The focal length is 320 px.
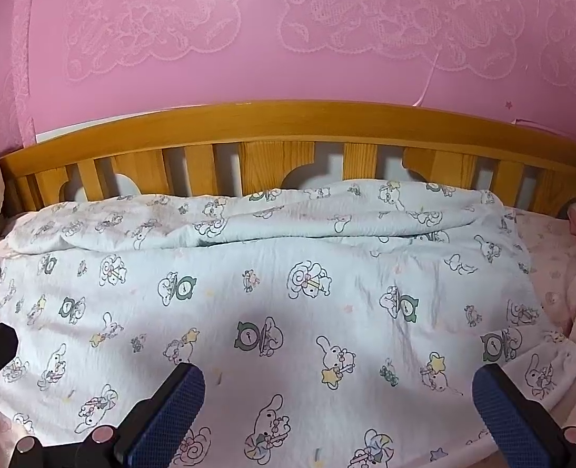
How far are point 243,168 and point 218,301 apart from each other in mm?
242

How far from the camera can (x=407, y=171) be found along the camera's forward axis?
498 millimetres

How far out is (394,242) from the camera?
402 mm

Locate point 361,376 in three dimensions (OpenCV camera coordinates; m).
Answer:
(0.063, 0.127, 0.264)

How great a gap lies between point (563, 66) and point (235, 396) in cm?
68.6

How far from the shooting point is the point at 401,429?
0.218m

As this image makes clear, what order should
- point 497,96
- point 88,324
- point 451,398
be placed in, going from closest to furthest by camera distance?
point 451,398 < point 88,324 < point 497,96

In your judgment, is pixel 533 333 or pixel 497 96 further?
pixel 497 96

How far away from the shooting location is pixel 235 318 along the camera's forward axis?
1.093ft

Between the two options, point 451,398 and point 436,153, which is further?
point 436,153

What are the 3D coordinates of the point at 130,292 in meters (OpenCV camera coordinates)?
(-0.203, 0.067, 0.376)

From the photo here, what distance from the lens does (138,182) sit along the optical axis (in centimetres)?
55.2

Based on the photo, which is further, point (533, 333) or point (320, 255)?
point (320, 255)

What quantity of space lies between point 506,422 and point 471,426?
196mm

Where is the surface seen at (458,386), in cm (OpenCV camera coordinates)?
(15.1, 13.6, 23.9)

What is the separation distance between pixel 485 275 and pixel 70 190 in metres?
0.792

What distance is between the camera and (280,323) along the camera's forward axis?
0.322 meters

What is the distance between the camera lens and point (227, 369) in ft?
0.928

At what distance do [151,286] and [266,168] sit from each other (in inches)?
9.84

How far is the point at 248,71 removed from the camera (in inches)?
18.77

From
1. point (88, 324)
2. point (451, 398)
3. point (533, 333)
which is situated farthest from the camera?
point (88, 324)

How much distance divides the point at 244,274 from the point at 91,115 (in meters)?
0.487

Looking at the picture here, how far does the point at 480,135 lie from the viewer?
42.0 centimetres
